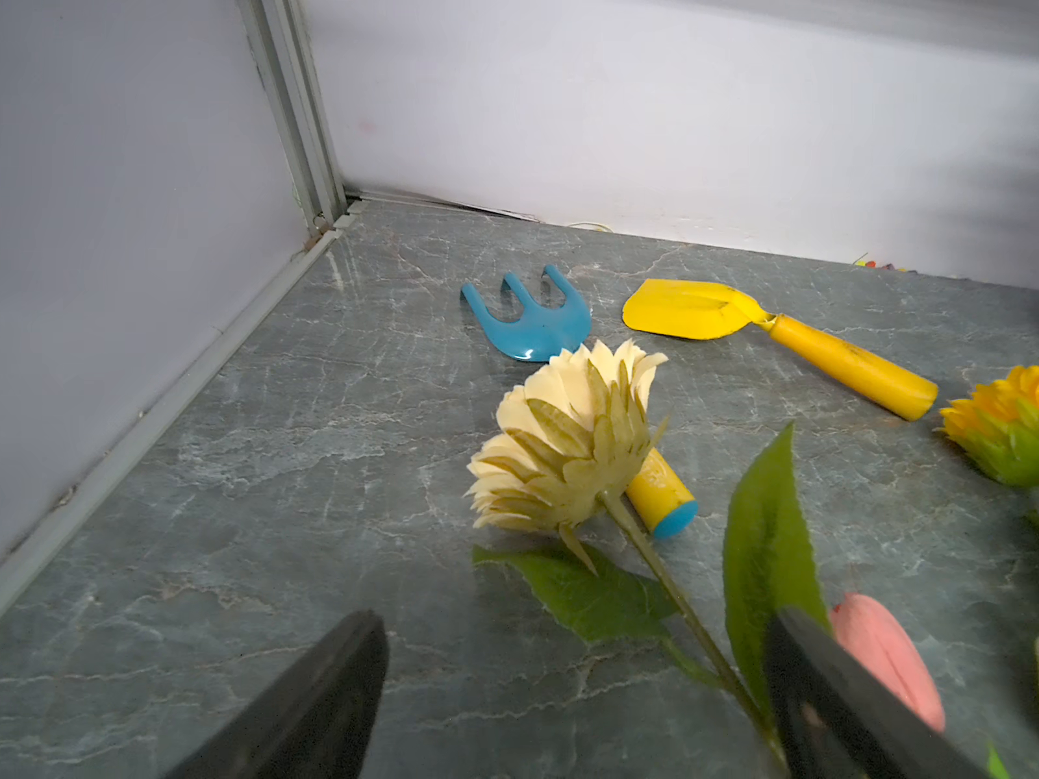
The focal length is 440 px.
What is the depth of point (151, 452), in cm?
21.6
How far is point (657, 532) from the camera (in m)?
0.20
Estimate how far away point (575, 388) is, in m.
0.16
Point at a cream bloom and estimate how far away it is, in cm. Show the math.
Pixel: (572, 445)
Edges: (523, 530), (613, 352)
Size in pixels = √((613 - 523)² + (530 - 352)²) = 199 px
True size ≈ 7.5 cm
Distance = focal length · true size / size in pixels = 440 · 7.5 / 199 = 16.6 cm
